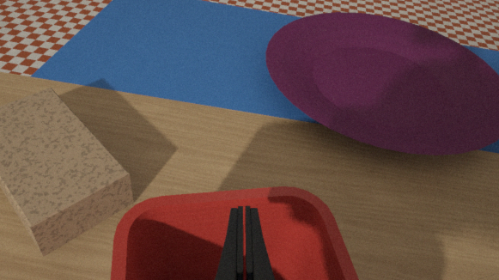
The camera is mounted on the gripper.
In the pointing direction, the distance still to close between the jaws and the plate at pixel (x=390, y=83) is 9.1 inches.
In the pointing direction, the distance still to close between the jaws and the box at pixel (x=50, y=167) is 3.6 inches.
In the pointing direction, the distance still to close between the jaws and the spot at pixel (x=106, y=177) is 3.5 inches.
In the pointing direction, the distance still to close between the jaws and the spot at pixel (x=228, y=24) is 12.2 inches.
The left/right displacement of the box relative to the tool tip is 4.2 inches to the left.
